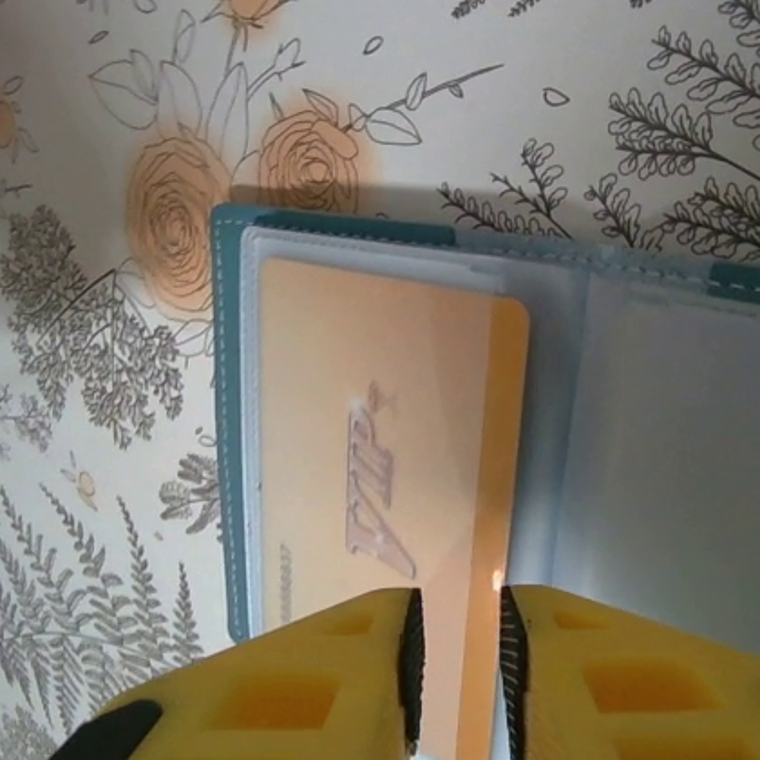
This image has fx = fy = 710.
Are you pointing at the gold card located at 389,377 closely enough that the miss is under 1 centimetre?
no
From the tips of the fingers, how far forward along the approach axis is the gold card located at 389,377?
3.4 centimetres
